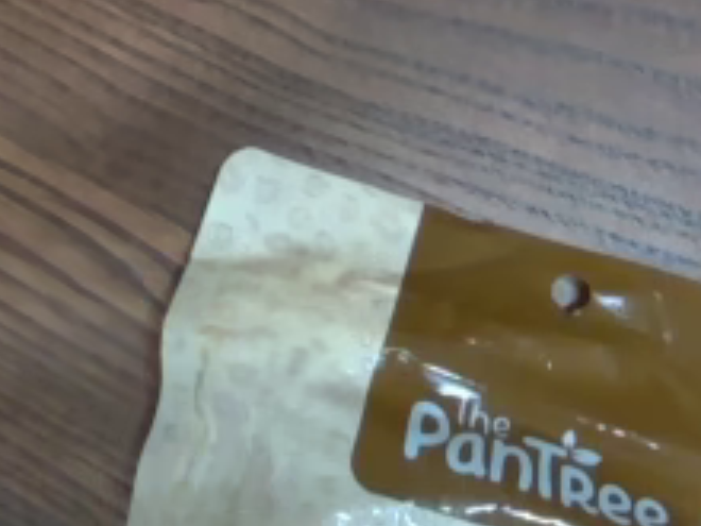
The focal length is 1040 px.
dist the point at (396, 422) to the point at (151, 486), in mm? Answer: approx. 55 mm
Distance between the point at (699, 122) and the point at (183, 524) please
Report lengths in mm. Answer: approx. 138 mm
Say whether the point at (454, 256) is located less than 140 mm from the camera that shot this. Answer: nope
Is the separation between the point at (183, 524) and the camera under 100 mm? Answer: nope
please estimate depth for the point at (495, 495)
Report lengths in mm. Answer: approx. 203 mm
checking depth order, the point at (396, 422) or the point at (699, 122) nearer the camera? Answer: the point at (396, 422)
I want to know how far the point at (151, 486) is from the camera. Report lengths in mm. Answer: approx. 216 mm
distance from camera to the point at (527, 371), in mm? Answer: approx. 219 mm
